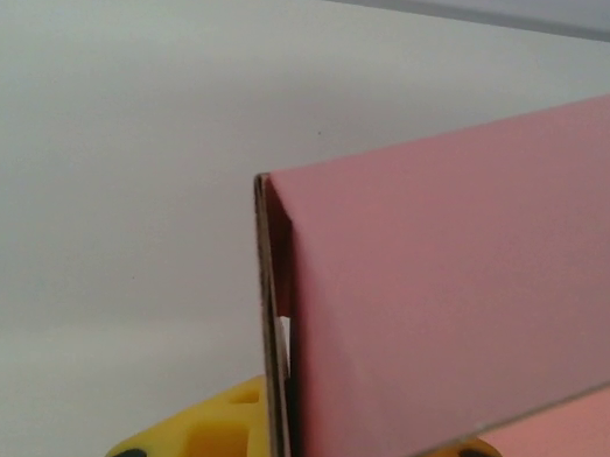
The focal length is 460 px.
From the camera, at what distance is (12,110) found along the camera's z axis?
0.31 m

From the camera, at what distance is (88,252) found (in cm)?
28.3

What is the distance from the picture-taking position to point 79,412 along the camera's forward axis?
0.24 m

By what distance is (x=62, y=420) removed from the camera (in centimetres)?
24.0

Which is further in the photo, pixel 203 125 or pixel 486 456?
pixel 203 125

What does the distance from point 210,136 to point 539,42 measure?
433 millimetres

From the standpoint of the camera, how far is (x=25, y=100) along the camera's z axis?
0.32m

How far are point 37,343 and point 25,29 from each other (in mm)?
243

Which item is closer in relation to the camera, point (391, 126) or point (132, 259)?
point (132, 259)

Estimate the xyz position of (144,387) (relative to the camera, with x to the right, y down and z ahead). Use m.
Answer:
(-0.092, 0.091, 0.258)

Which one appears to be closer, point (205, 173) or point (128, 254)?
point (128, 254)

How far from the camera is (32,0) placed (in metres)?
0.36

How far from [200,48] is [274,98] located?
3.02 inches

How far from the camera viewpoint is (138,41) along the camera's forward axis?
37.1cm

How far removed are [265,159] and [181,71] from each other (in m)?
0.10

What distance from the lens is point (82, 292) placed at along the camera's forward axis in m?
0.27

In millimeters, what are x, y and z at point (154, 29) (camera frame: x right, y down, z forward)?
(-126, -167, 382)

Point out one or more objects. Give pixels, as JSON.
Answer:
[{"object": "paper box", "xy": [482, 302]}]
